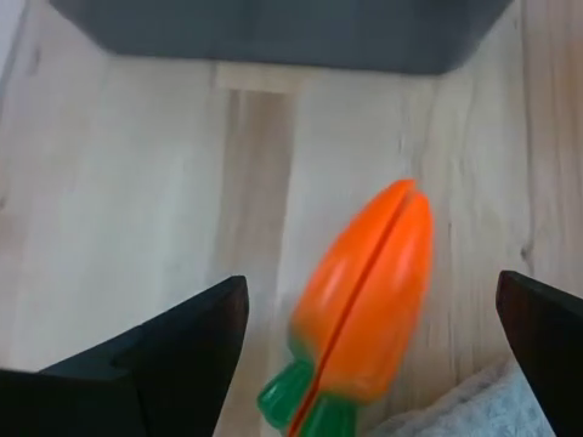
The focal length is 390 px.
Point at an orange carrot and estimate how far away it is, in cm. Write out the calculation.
Pixel: (360, 302)
Edges: (305, 289), (411, 334)
Apparent span = √((411 − 305)² + (334 − 289)²) = 115 px
True span ≈ 3.6 cm
Distance = focal length × true span ÷ apparent span = 390 × 3.6 ÷ 115 = 12.2 cm
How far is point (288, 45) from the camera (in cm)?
15.5
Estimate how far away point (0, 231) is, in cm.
15.7
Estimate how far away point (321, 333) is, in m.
0.118
